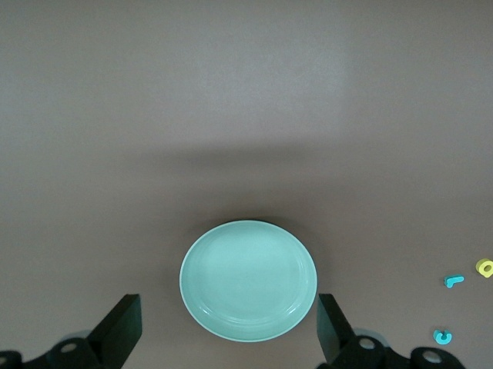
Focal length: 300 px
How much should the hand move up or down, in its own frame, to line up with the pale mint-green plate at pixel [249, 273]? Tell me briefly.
It's 9.1 cm down.

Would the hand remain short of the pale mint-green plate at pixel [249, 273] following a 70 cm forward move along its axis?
no

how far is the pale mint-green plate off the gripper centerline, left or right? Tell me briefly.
1.0 cm to the right, approximately.

